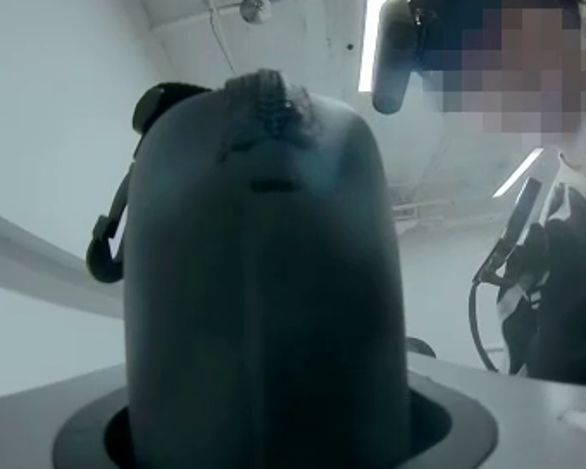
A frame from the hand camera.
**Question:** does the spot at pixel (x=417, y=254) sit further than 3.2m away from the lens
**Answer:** yes

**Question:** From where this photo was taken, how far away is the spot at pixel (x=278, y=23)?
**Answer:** 1.53m

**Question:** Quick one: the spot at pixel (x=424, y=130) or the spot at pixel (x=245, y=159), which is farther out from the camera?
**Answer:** the spot at pixel (x=424, y=130)

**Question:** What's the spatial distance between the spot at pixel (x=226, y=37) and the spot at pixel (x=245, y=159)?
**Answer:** 2.11m

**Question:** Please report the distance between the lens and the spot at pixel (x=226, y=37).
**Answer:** 1.57m

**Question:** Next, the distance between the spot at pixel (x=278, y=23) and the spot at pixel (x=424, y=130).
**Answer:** 2.00m

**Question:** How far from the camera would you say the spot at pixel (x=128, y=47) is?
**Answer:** 1.12m

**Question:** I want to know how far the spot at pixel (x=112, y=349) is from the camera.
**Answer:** 0.99m

